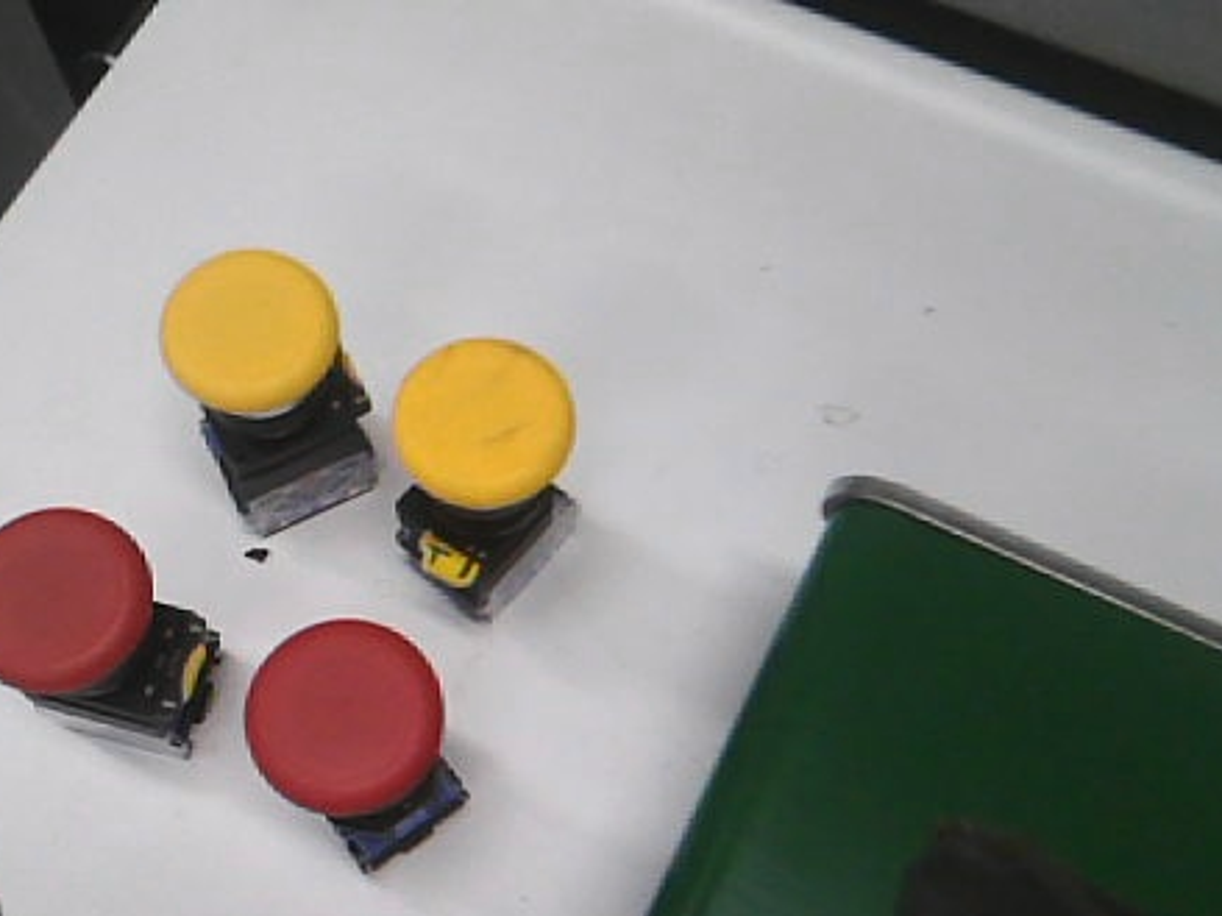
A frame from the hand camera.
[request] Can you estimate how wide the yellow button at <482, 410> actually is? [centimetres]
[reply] 3.7
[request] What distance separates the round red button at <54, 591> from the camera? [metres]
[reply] 0.268
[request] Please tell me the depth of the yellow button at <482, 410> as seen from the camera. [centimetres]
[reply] 27.8
